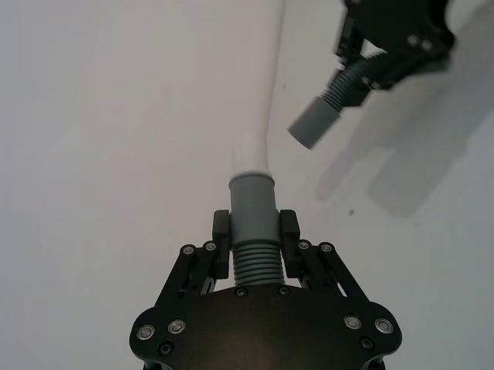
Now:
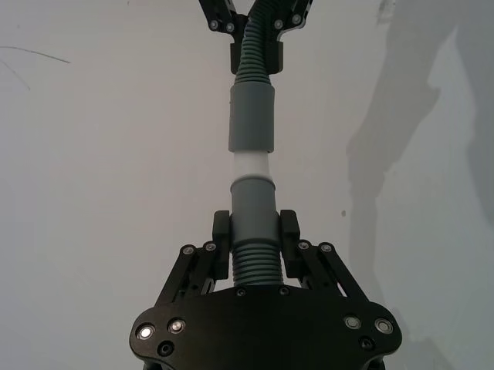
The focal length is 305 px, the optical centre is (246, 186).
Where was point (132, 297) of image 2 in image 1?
[112, 213]
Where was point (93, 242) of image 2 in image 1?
[90, 143]
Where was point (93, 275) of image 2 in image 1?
[79, 176]
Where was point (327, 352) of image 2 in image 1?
on the gripper
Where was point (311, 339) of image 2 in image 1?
on the gripper
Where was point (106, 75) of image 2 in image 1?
out of view
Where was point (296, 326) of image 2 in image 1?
on the gripper
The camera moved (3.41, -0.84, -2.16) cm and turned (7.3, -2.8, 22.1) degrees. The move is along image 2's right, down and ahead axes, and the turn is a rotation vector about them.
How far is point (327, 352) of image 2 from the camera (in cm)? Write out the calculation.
Same point in image 1: it moves with the camera, so can't triangulate
Depth by eye ≈ 8.9 cm
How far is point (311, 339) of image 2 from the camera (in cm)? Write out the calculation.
Same point in image 1: it moves with the camera, so can't triangulate
Depth by eye ≈ 9.4 cm
